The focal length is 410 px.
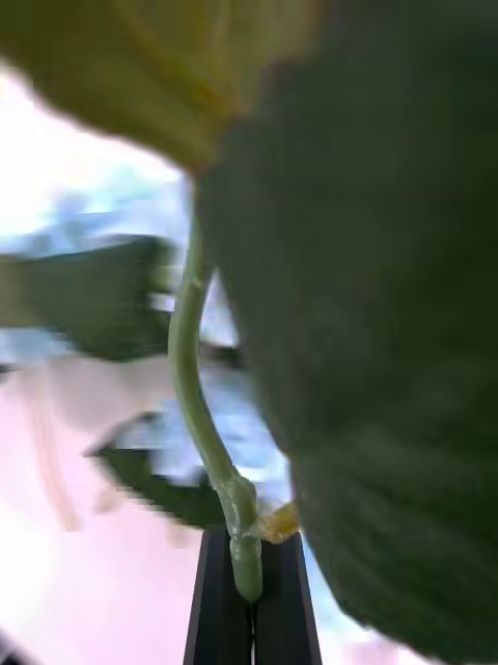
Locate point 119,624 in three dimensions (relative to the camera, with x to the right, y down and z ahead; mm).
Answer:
(-109, 255, 354)

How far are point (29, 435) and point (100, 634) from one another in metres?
0.193

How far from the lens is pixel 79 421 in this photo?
1.217 ft

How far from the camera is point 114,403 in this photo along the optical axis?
35.2 centimetres

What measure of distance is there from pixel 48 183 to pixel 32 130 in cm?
6.0

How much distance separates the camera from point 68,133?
0.372 metres

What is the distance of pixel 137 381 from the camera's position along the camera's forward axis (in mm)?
341

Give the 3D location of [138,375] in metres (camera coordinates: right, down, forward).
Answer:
(-0.088, 0.035, 0.340)

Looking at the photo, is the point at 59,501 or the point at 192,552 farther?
the point at 59,501

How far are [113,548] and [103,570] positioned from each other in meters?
0.027

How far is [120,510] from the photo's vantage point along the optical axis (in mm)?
351

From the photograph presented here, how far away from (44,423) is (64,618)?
0.613ft

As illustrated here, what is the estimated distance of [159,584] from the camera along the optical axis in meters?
0.334

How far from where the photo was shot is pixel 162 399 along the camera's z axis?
33.0 centimetres

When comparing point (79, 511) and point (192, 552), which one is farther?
point (79, 511)

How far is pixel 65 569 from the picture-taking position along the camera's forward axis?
38.3 cm

